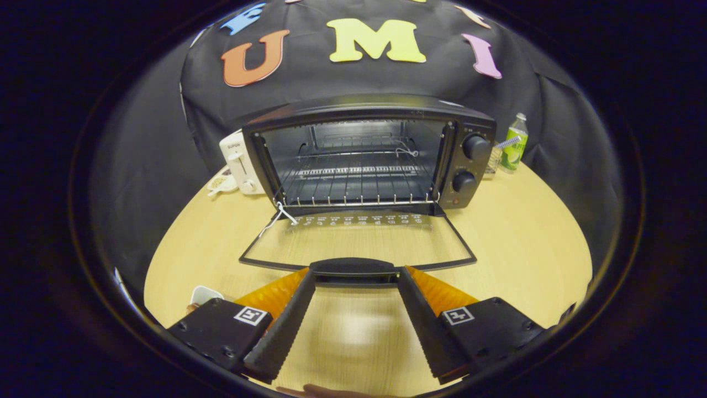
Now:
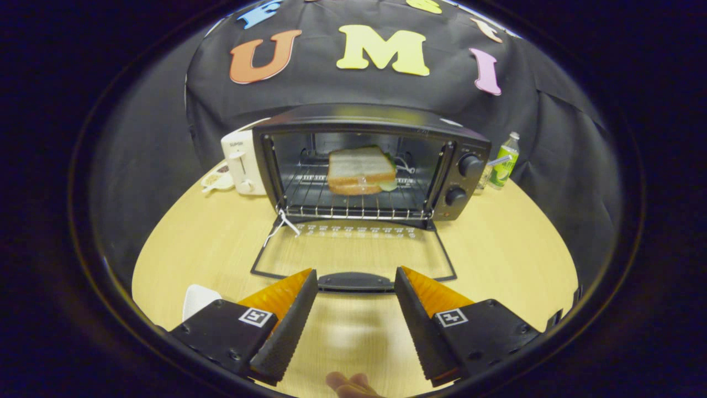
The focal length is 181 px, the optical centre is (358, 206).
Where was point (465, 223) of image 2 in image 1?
[477, 210]
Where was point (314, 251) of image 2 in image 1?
[315, 243]
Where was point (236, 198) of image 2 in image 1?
[240, 198]
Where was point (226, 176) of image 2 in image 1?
[230, 178]
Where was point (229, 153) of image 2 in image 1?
[228, 155]
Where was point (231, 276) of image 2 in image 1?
[235, 276]
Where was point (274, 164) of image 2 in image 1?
[267, 159]
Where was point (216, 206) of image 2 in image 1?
[222, 207]
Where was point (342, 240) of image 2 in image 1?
[343, 230]
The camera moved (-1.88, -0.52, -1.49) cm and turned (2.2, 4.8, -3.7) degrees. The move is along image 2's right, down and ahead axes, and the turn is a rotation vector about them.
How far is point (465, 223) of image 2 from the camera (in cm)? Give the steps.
Same point in image 1: (477, 210)
Lens distortion: too large to triangulate
Estimated depth ≈ 31.2 cm
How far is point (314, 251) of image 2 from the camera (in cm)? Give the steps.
Same point in image 1: (315, 243)
Lens distortion: too large to triangulate
Estimated depth ≈ 25.3 cm
